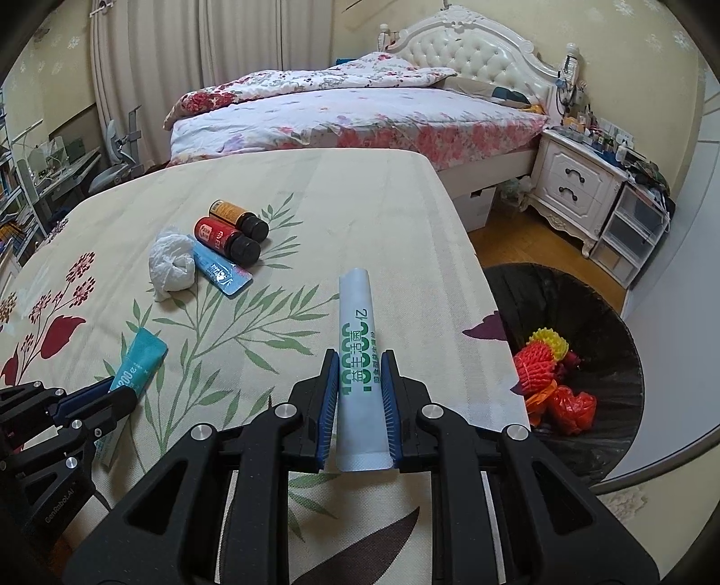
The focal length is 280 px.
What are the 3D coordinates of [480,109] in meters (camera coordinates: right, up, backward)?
(0.521, 0.787, -0.938)

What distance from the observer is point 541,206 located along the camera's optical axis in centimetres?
131.1

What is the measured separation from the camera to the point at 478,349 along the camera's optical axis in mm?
148

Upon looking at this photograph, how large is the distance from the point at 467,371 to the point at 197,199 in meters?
0.330

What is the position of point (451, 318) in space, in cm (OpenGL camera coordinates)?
(5.5, -1.7, -16.4)

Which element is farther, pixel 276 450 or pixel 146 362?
pixel 146 362

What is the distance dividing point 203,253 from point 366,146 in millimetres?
583

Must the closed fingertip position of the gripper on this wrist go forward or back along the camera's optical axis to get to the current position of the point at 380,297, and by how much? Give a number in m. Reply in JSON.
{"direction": "forward", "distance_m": 0.048}

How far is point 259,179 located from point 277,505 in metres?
0.332

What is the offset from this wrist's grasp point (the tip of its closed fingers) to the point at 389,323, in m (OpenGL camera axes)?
(0.016, 0.017, -0.034)

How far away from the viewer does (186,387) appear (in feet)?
0.427

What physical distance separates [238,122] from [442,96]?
1000 millimetres

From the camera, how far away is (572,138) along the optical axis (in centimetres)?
101.6

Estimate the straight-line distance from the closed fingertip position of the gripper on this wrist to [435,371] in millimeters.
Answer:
41

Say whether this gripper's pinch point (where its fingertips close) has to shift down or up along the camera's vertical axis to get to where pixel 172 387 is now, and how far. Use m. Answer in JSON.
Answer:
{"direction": "down", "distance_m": 0.021}

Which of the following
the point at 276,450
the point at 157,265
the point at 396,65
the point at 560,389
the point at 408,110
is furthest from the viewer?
the point at 396,65

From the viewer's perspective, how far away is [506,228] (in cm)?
132.1

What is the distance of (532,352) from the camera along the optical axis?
0.264 meters

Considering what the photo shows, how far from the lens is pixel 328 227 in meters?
0.230

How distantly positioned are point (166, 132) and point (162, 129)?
5.3cm

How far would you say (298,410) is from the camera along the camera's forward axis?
0.251 ft

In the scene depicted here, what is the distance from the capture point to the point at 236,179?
30.7cm

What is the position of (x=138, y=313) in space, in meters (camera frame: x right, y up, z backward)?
(-0.173, -0.018, -0.164)

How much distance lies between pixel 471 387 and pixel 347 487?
0.265 feet

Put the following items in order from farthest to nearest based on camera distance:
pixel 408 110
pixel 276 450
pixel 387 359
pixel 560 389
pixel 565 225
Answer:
1. pixel 565 225
2. pixel 408 110
3. pixel 560 389
4. pixel 387 359
5. pixel 276 450

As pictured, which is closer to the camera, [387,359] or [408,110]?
[387,359]

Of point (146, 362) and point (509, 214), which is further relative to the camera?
point (509, 214)
